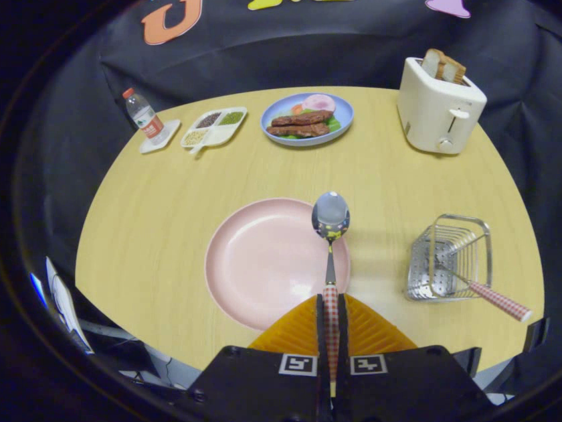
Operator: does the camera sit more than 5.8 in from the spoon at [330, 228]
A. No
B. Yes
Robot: B.
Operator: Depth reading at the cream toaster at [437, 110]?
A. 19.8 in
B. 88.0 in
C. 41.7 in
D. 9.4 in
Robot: D.
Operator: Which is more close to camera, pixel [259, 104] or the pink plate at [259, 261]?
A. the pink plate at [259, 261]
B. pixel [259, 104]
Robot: A.
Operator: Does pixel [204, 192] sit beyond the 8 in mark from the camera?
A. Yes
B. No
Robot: A.
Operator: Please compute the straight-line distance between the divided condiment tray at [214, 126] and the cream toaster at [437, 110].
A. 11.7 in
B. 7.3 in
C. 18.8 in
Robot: C.
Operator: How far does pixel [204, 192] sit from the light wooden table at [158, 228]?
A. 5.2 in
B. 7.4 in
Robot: A.
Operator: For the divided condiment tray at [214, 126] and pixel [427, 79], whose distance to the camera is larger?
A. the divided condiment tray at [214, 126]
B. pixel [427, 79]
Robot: A.
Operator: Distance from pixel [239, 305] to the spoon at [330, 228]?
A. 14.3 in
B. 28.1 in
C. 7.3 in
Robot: C.
